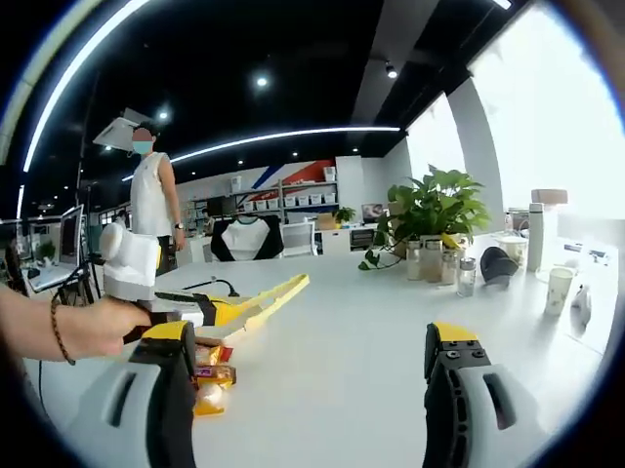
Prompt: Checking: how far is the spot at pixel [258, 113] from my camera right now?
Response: 312.4 cm

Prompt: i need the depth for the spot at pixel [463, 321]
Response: 28.2 cm

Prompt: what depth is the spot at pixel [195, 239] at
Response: 323.5 cm

